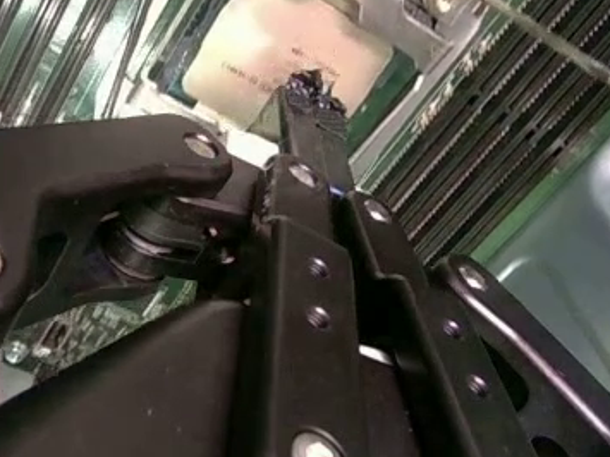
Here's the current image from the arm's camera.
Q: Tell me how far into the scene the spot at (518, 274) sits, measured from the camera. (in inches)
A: 8.2
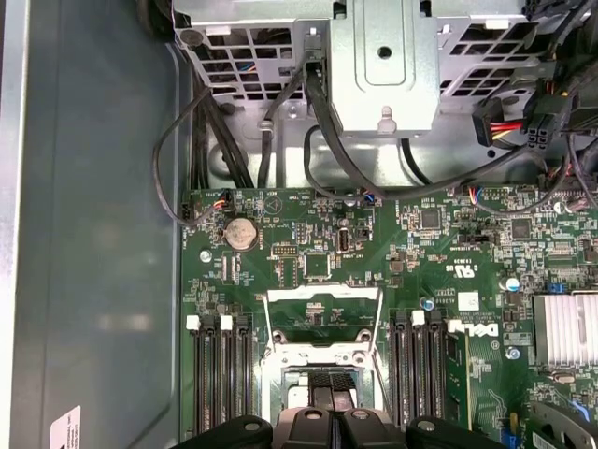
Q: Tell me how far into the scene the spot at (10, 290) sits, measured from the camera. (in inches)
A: 4.1
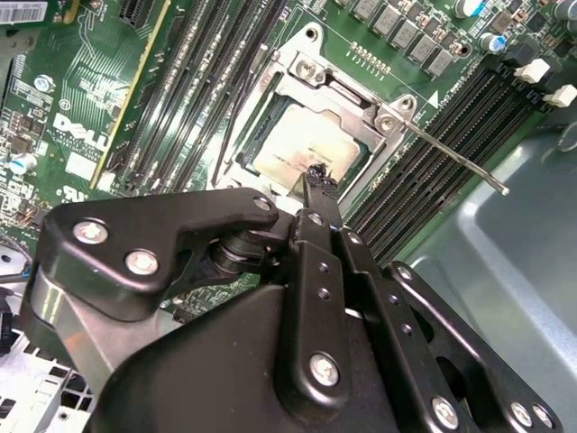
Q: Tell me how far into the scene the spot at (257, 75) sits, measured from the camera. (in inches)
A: 6.4
